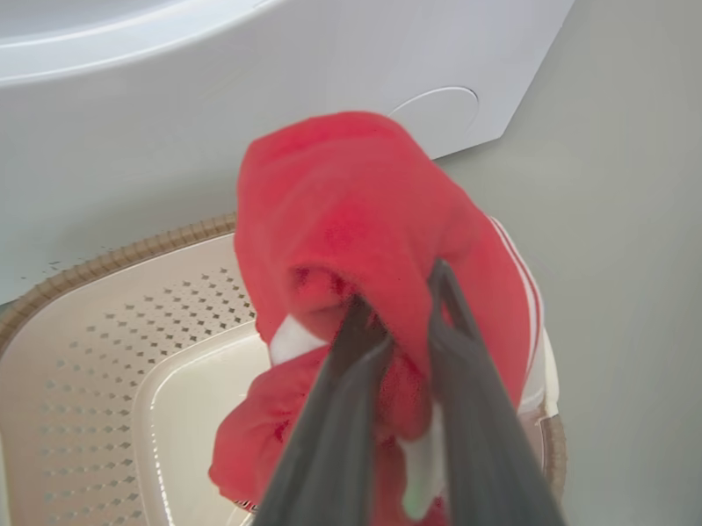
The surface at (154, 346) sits 37.4 centimeters from the camera.
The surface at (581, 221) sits 45.0 centimeters from the camera.
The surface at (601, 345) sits 40.5 centimeters from the camera.
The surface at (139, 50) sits 23.3 centimeters from the camera.
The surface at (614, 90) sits 51.0 centimeters from the camera.
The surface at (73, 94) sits 24.2 centimeters from the camera.
